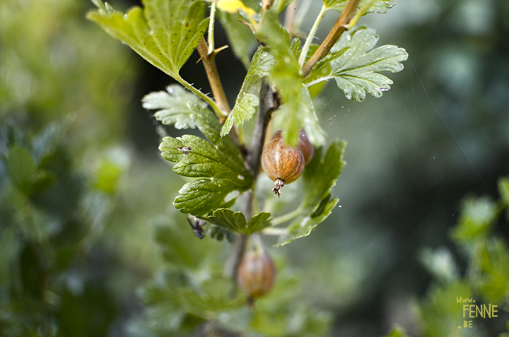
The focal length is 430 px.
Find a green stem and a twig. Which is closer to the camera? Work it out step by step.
Green stem: at (312, 35), depth ≈ 15.3 cm
Twig: at (254, 167), depth ≈ 17.9 cm
Depths: 15.3 < 17.9
Closer: green stem
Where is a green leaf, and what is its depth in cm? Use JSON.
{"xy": [288, 85], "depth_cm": 12.7}
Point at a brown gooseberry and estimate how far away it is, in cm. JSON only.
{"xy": [281, 163], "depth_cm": 15.1}
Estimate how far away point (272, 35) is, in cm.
12.5
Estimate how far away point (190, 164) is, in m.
0.156
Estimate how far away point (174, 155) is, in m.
0.155
